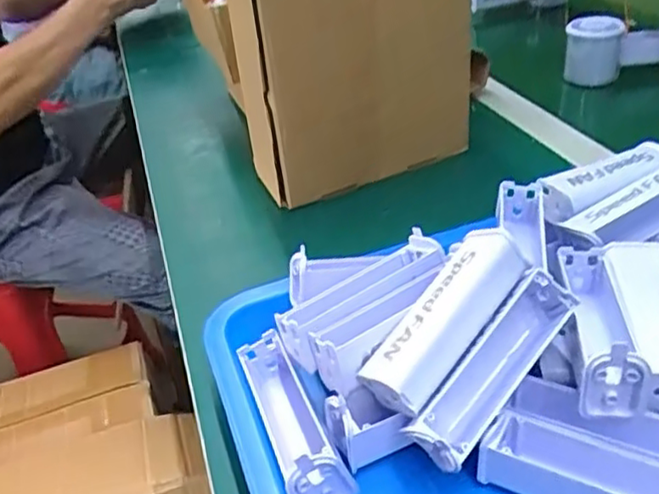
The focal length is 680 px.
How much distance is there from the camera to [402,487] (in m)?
0.336

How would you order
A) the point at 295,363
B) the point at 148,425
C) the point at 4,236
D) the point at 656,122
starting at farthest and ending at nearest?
the point at 4,236 > the point at 148,425 > the point at 656,122 > the point at 295,363

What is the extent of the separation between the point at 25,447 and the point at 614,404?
808mm

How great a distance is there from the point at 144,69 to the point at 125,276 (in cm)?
31.1

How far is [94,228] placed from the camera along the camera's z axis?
3.403ft

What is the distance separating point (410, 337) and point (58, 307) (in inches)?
54.62

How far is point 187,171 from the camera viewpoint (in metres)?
0.667

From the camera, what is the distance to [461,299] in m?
0.334

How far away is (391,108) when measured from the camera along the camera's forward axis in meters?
0.582

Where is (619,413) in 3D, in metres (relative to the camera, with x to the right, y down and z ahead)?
(0.133, 0.076, 0.313)

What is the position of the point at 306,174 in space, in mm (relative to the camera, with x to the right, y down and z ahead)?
(-19, -60, 557)

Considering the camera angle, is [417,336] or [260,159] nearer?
[417,336]

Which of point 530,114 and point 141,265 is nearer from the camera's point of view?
point 530,114

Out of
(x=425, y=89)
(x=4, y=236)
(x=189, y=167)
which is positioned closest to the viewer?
(x=425, y=89)

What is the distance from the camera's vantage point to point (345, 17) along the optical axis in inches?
20.61

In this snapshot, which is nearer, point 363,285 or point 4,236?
point 363,285

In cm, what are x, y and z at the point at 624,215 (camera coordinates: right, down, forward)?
(18.2, -2.0, 42.3)

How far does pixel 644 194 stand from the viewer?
0.428 meters

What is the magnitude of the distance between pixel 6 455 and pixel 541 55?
39.27 inches

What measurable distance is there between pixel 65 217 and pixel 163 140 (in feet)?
1.337

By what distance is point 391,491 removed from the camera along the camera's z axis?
0.336 meters

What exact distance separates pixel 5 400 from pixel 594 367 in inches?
35.94

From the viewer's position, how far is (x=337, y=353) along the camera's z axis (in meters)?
0.327
